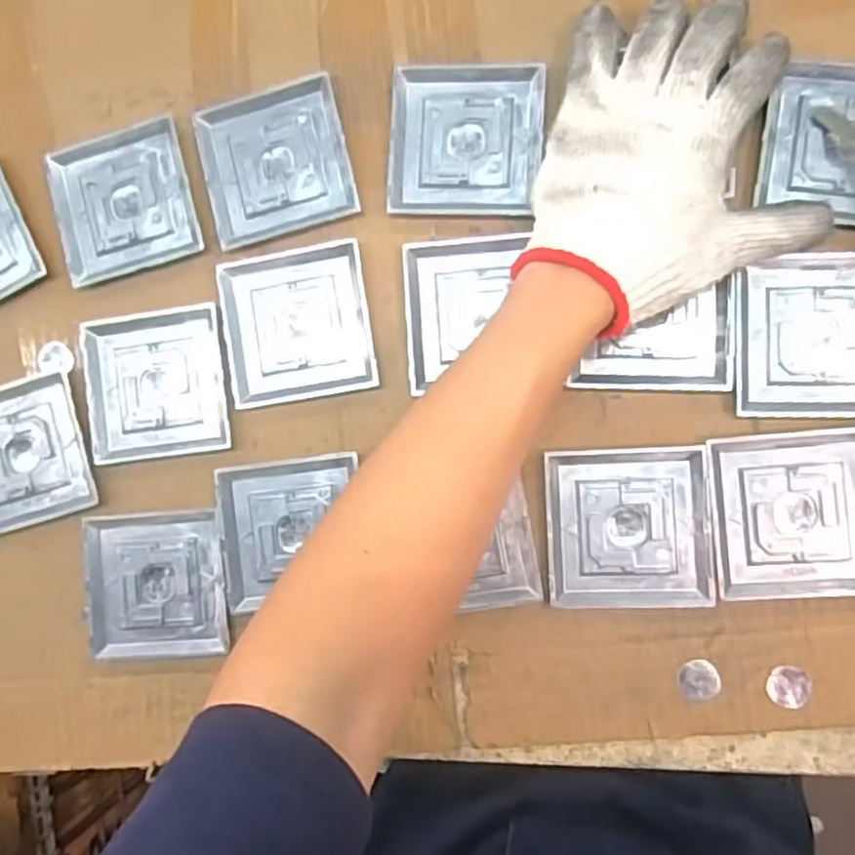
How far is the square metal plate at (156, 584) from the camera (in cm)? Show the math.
Opposite edges: (155, 512), (155, 658)
Actual span ≈ 9.2 cm
Span in the image = 658 - 512 = 146 px
Focal length ≈ 690 px
Distance from the camera = focal length × actual span / span in the image = 690 × 9.2 / 146 = 43.5 cm
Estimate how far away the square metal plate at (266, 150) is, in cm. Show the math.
Opposite edges: (257, 93), (291, 233)
Actual span ≈ 8.9 cm
Span in the image = √((291 - 257)² + (233 - 93)²) = 144 px
Distance from the camera = focal length × actual span / span in the image = 690 × 8.9 / 144 = 42.6 cm
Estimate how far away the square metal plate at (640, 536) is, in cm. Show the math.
Opposite edges: (546, 527), (711, 527)
Actual span ≈ 9.4 cm
Span in the image = 711 - 546 = 165 px
Distance from the camera = focal length × actual span / span in the image = 690 × 9.4 / 165 = 39.3 cm
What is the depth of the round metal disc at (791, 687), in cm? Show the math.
Opposite edges: (765, 687), (812, 687)
Actual span ≈ 2.6 cm
Span in the image = 812 - 765 = 47 px
Distance from the camera = focal length × actual span / span in the image = 690 × 2.6 / 47 = 38.2 cm
